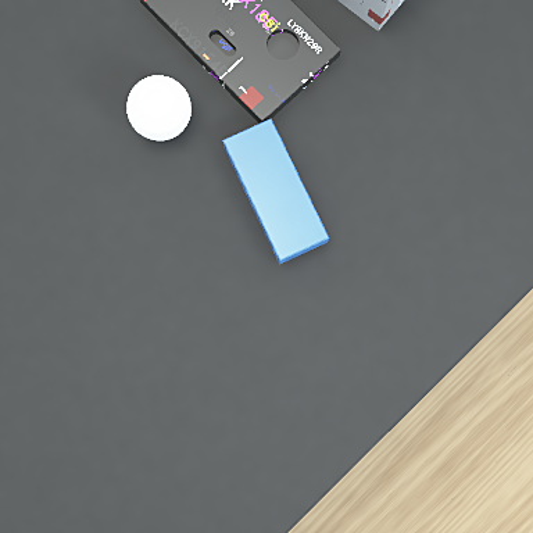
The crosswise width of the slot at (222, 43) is 0.009 m.
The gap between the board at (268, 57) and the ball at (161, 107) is 0.026 m.
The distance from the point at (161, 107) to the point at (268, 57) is 0.088 m.
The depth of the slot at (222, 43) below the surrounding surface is 0.007 m.
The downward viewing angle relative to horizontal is 81°.
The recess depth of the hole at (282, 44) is 0.006 m.
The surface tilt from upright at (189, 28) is 90°.
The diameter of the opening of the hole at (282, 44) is 0.023 m.
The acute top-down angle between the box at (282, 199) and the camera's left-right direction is 65°.
